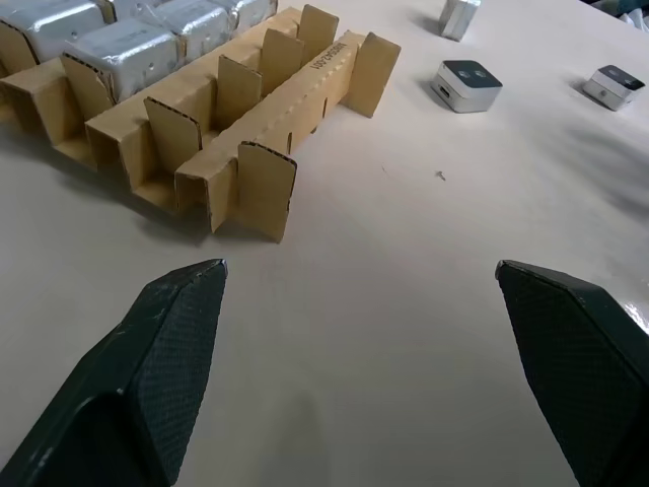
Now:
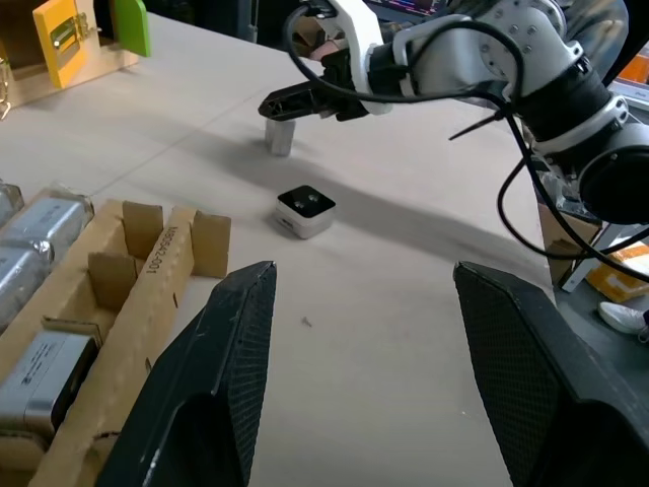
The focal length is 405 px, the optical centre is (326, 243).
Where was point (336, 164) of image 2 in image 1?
[507, 64]
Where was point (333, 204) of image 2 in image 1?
[499, 84]
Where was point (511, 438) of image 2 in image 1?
on the gripper
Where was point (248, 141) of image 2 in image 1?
[420, 16]
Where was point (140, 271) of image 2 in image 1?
[304, 65]
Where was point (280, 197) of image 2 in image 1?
[446, 62]
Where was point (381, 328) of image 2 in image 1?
[514, 208]
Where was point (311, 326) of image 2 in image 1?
[445, 180]
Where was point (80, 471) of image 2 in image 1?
[228, 171]
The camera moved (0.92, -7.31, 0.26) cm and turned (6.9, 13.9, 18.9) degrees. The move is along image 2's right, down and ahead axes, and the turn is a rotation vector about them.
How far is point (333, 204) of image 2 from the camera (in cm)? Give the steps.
Same point in image 1: (499, 84)
Lens distortion: small
Without the rotation = (499, 84) rotated by (-6.9, -13.9, -18.9) degrees = (342, 117)
Disparity in y = 117 - 204 = -87 px
Pixels from centre = 117 - 243 = -126 px
Depth = (focal length * move down - pixels from centre * move ahead) / disparity = (405 * (-7.31) - (-126) * 0.26) / (-87) = (-2960.55 - (-32.76)) / (-87) = -2927.79 / (-87) = 33.7 cm
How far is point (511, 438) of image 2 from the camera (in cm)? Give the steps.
Same point in image 1: it moves with the camera, so can't triangulate
Estimated depth: about 7.3 cm
